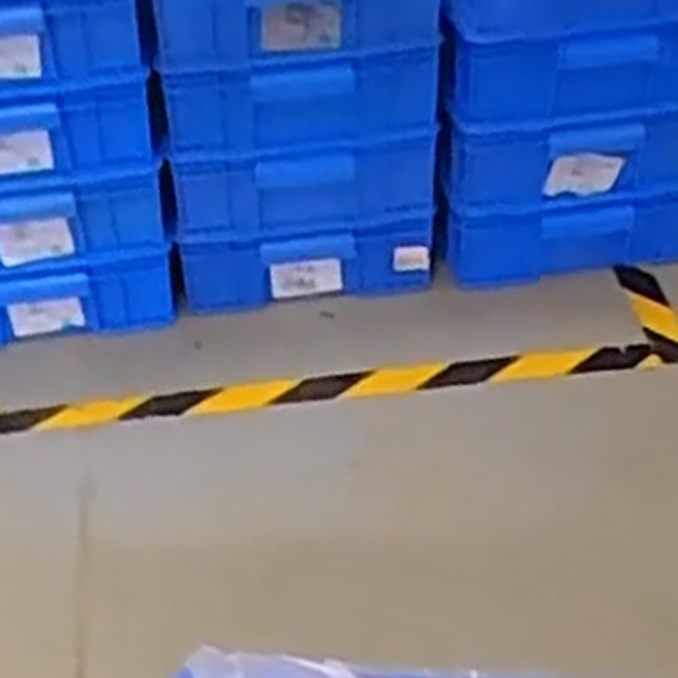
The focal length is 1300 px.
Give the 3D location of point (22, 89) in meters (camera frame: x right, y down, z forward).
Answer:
(-0.305, -0.240, 1.243)

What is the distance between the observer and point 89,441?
1293mm

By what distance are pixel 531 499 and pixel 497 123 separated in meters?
0.394

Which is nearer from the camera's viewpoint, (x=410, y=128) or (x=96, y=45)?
(x=96, y=45)

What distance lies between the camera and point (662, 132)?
1445 mm

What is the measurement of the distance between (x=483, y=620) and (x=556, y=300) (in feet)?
1.219

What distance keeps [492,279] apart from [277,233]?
0.847 ft

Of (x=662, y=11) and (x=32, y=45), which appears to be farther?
(x=662, y=11)

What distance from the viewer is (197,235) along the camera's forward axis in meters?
1.400

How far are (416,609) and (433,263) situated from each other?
398mm

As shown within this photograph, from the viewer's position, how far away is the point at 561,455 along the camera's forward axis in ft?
4.444

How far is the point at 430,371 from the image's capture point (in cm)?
139.6

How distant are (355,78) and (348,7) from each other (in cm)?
8.0

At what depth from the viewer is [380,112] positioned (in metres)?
1.346

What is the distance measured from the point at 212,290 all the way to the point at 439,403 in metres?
0.288

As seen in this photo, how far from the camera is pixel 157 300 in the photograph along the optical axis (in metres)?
1.415

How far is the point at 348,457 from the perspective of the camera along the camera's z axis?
132.8 cm

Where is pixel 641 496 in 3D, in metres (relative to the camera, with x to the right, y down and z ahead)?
(0.308, 0.161, 1.342)

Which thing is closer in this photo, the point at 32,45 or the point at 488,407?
the point at 32,45

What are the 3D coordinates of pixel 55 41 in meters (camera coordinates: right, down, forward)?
(-0.267, -0.280, 1.220)

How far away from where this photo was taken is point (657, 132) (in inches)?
56.91
